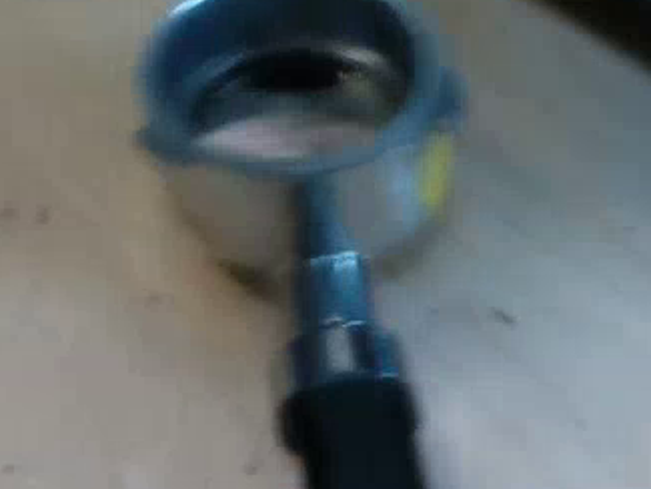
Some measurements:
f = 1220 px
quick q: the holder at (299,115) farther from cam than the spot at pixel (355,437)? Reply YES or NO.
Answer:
YES.
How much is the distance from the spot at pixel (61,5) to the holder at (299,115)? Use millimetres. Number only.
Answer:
77
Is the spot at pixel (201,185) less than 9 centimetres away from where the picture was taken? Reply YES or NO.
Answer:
NO.
